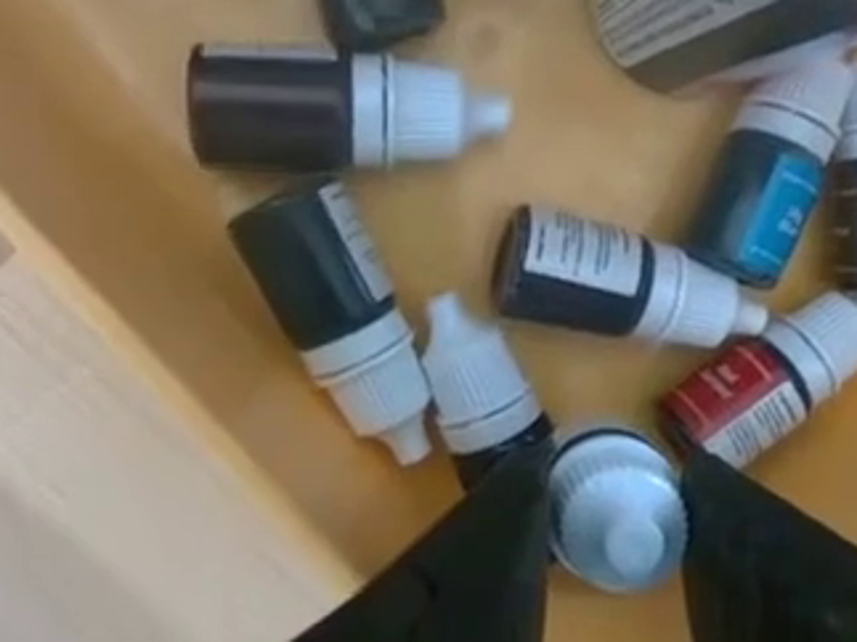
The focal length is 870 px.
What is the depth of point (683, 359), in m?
0.162
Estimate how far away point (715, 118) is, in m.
0.158
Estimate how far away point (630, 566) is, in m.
0.095
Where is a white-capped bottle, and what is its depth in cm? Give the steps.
Location: (614, 510)
Endpoints: (616, 428), (616, 590)
Apparent span = 590 - 428 = 162 px
True span ≈ 1.9 cm
Distance from the camera = focal length × true span / apparent span = 870 × 1.9 / 162 = 10.2 cm
